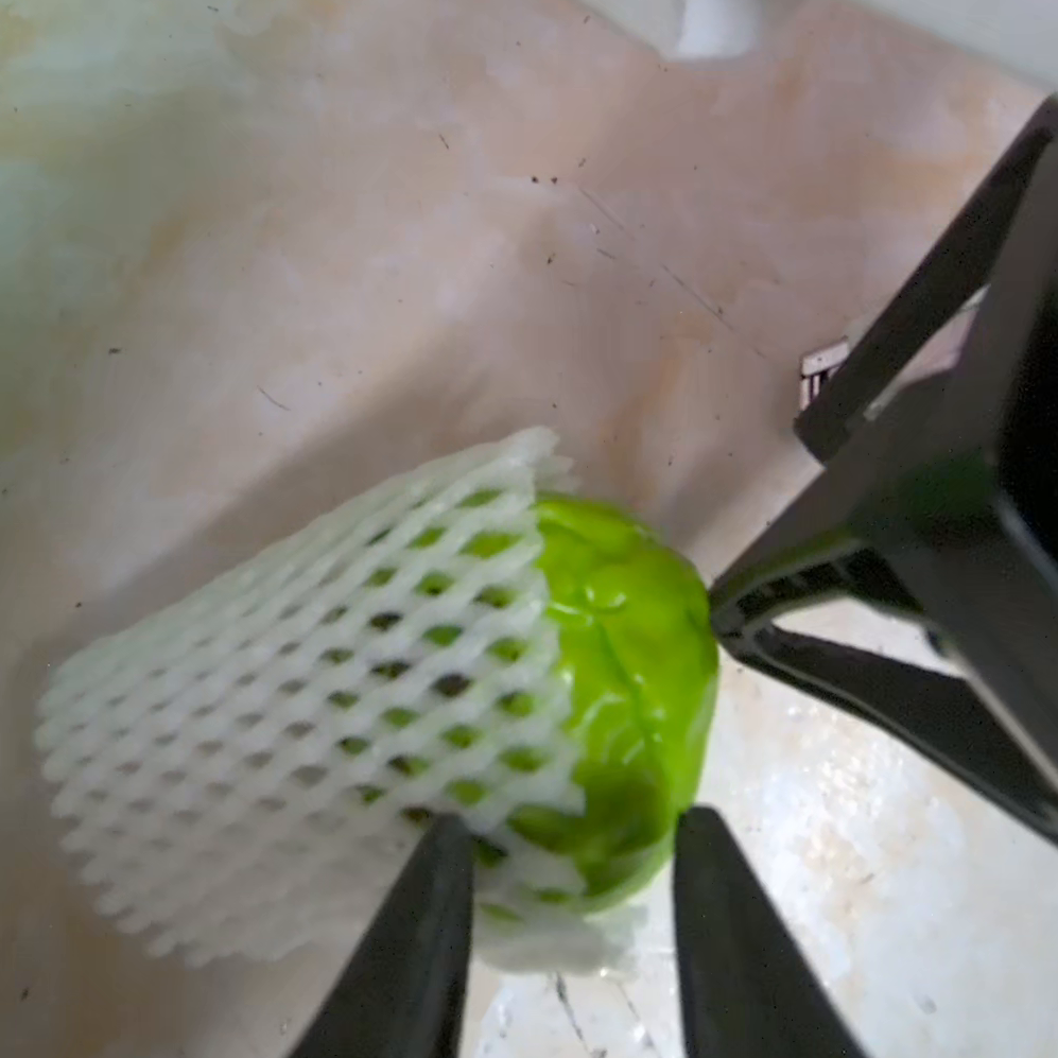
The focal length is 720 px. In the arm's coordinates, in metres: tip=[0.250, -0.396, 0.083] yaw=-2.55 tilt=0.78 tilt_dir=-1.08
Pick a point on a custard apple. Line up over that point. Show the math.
Custard apple: at (624, 656)
Spot straight below the gripper: (563, 835)
Offset right in the picture ~ 0.009 m
Offset up in the picture ~ 0.024 m
Picture right, in the arm's axes = (cos(yaw), sin(yaw)) = (cos(-2.55), sin(-2.55)) = (-0.830, -0.558)
Picture up, in the arm's axes = (-sin(yaw), cos(yaw)) = (0.558, -0.830)
Move = offset right * picture right + offset up * picture up = 0.009 * (-0.830, -0.558) + 0.024 * (0.558, -0.830) = (0.006, -0.025) m
New position = tip + move = (0.250, -0.396) + (0.006, -0.025) = (0.256, -0.421) m
Length of the move = sqrt(0.006**2 + (-0.025)**2) = 0.026 m
Lined up to begin with (within 0.02 m)? 0.026 >= 0.02, so no
